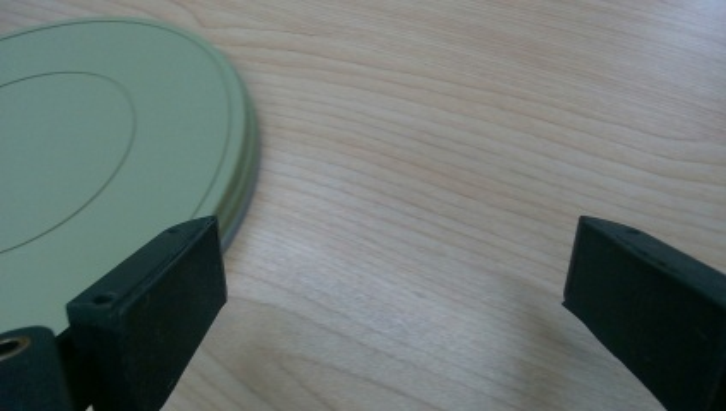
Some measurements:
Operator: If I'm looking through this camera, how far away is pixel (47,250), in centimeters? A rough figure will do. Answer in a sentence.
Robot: From the lens, pixel (47,250) is about 11 centimeters away.
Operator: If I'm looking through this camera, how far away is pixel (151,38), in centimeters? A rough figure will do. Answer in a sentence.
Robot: From the lens, pixel (151,38) is about 16 centimeters away.
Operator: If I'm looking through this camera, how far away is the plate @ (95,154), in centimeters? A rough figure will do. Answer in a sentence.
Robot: From the lens, the plate @ (95,154) is about 13 centimeters away.
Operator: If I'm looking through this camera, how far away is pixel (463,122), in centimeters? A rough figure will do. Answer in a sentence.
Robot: From the lens, pixel (463,122) is about 14 centimeters away.
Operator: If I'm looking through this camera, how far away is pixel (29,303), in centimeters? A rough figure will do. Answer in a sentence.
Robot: From the lens, pixel (29,303) is about 10 centimeters away.
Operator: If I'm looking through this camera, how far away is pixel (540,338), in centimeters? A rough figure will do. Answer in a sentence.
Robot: From the lens, pixel (540,338) is about 10 centimeters away.
